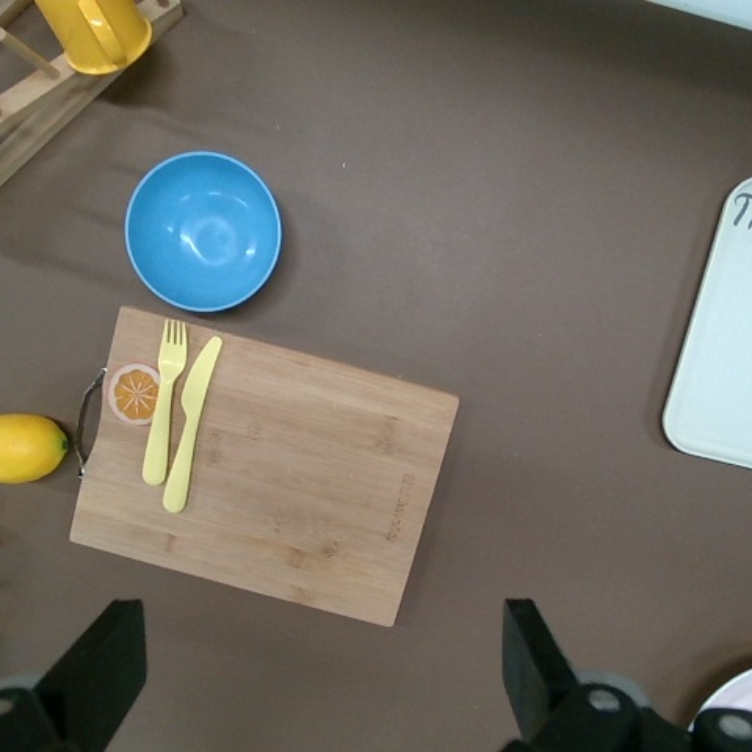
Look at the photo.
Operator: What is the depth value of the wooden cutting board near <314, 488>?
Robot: 582mm
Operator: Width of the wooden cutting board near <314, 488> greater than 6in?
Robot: Yes
